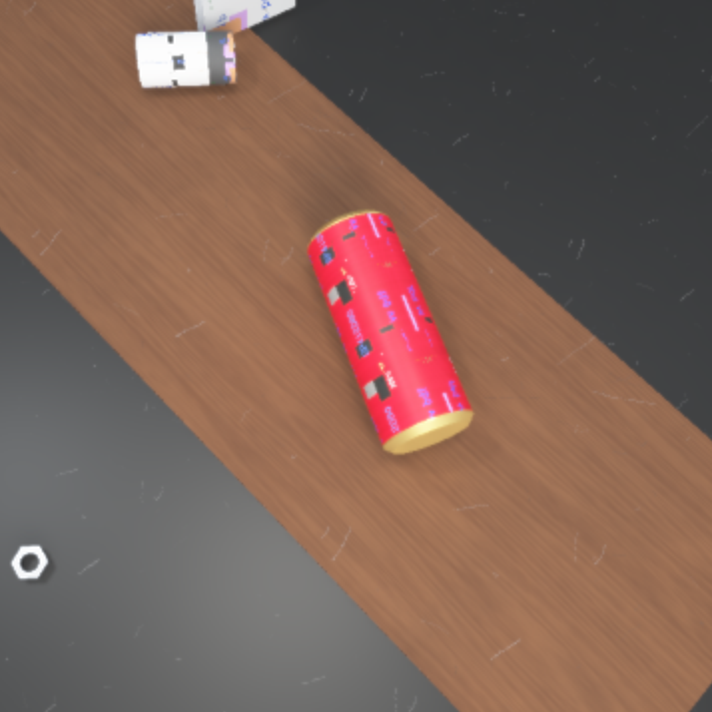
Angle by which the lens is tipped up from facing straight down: 20 deg
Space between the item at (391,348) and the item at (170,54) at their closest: 5.2 in
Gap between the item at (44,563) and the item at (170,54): 11.6 in
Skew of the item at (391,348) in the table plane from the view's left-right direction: 69 deg
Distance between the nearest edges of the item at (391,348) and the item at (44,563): 7.5 in
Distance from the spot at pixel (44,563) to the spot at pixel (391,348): 8.6 in
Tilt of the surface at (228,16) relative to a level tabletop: 90 deg
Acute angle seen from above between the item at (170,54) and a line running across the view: 6 deg
